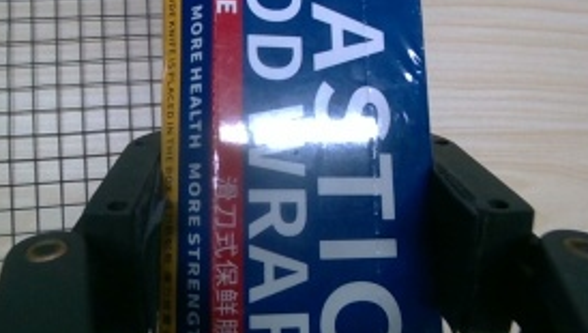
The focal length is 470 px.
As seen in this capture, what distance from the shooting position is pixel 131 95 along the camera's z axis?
0.828 feet

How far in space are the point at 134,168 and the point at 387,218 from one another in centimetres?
4.6

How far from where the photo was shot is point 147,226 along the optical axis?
2.98 inches

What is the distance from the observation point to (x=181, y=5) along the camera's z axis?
3.29 inches

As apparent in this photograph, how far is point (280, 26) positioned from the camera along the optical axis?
8.5 centimetres

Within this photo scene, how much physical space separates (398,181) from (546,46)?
10.66 inches

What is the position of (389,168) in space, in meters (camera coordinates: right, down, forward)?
(0.017, 0.000, 0.088)

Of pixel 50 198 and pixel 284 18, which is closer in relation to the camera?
pixel 284 18

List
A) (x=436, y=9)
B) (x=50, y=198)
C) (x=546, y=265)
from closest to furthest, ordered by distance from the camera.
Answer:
(x=546, y=265)
(x=50, y=198)
(x=436, y=9)

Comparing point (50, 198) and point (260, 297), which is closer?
point (260, 297)

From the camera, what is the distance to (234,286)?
0.078 m

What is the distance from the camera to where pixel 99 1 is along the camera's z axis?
0.250 meters

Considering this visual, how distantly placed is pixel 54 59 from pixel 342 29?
21.2cm

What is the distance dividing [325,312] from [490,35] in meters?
0.269

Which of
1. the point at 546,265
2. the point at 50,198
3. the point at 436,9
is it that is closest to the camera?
the point at 546,265

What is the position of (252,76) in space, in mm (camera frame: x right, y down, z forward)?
(-8, -16, 83)

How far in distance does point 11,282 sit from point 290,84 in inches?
2.13

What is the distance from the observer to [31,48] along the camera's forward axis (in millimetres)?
240

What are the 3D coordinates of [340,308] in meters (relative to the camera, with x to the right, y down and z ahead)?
(0.007, 0.024, 0.082)

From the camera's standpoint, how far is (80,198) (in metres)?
0.244

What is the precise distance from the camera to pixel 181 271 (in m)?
0.078

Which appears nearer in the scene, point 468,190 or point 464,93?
point 468,190
